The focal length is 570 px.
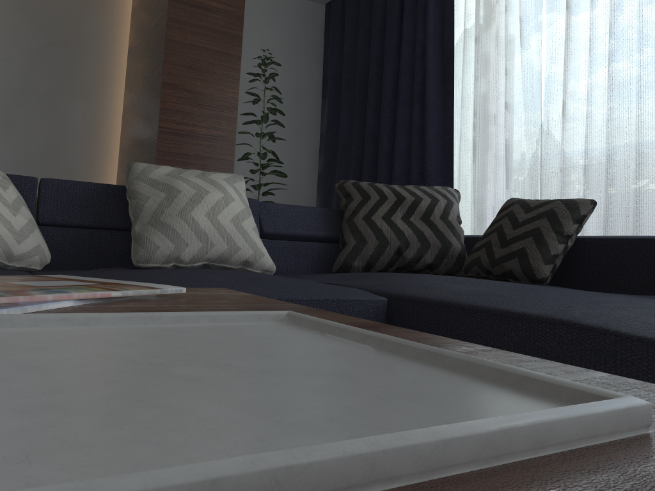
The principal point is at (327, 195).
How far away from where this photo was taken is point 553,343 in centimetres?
111

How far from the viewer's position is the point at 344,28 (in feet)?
15.5

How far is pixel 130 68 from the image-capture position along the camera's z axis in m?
3.93

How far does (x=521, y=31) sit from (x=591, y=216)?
43.8 inches

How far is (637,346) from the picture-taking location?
3.18ft

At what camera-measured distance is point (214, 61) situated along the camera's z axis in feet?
10.8

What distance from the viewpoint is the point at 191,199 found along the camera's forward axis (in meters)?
1.94

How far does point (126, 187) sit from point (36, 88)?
2360 millimetres

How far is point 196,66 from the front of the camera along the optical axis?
3.23m

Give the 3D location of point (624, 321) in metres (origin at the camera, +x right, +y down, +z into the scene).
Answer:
(0.56, 0.24, 1.07)

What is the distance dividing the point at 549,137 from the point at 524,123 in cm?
18

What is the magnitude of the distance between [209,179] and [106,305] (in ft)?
5.07

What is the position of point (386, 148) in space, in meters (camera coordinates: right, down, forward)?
(0.41, -0.33, 3.99)

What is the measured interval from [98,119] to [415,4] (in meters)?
2.38

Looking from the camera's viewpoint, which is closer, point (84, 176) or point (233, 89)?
point (233, 89)

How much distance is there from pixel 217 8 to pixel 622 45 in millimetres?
2171

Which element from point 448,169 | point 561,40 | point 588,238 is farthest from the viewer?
point 448,169

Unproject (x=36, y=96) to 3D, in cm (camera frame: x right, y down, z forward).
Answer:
(-198, -67, 384)

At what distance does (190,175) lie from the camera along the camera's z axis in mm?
2062

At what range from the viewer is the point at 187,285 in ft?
4.40

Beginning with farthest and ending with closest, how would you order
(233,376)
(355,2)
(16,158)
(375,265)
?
(355,2)
(16,158)
(375,265)
(233,376)

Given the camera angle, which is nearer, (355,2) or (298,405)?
(298,405)
